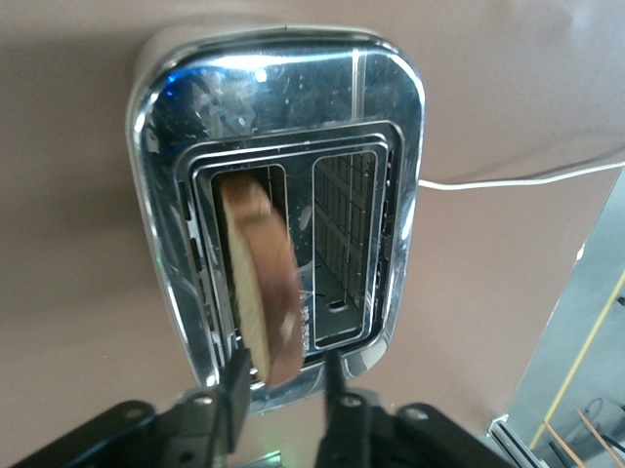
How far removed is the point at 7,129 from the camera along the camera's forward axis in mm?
287

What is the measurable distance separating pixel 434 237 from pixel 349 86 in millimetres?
378

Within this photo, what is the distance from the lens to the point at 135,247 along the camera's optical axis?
36.9 centimetres

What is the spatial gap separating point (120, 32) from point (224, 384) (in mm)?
281

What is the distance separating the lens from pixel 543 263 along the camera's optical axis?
65.3cm

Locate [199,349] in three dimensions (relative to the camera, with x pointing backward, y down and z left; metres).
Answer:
(-0.226, 0.069, 0.069)

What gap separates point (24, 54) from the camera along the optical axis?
0.884 feet

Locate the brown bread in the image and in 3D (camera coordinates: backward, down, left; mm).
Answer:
(263, 283), at (-172, 22, 24)

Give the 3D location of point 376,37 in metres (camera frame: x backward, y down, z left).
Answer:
(-0.181, -0.096, -0.030)

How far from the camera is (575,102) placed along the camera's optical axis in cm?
49.4

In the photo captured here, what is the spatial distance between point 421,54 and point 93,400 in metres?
0.532

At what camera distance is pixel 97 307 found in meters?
0.385

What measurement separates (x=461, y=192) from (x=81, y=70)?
433mm

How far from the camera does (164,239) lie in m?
0.186

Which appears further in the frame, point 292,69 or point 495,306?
point 495,306

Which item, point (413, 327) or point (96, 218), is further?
point (413, 327)

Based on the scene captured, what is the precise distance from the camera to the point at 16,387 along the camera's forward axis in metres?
0.395

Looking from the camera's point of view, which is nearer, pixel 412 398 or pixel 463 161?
pixel 463 161
